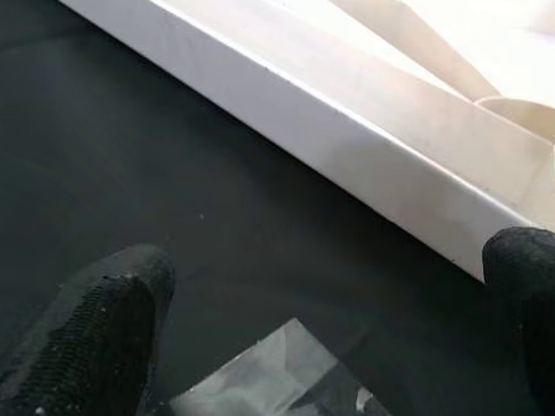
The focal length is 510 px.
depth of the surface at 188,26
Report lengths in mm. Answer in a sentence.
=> It's 184mm away.
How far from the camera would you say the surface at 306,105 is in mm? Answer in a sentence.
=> It's about 165mm away.
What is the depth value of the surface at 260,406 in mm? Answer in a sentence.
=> The surface at 260,406 sits about 132mm away.
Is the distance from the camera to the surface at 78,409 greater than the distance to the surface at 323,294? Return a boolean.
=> false
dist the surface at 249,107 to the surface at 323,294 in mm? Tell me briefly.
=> About 72mm.
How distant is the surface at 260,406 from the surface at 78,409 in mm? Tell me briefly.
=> 78mm or so.
